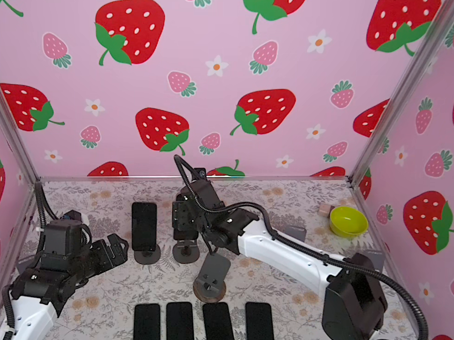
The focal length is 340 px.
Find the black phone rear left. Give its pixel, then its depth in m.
(144, 215), 0.955 m
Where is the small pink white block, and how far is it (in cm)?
(324, 209), 112.2 cm
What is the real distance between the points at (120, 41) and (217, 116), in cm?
36.5
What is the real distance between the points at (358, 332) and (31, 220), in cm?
100.1
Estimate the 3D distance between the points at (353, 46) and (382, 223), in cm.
56.8
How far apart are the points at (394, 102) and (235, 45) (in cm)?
52.2
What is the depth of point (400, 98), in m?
0.992
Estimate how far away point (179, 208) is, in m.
0.789
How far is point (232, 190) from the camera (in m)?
1.211
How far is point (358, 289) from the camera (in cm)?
55.0
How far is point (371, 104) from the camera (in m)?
1.045
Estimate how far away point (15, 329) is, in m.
0.478
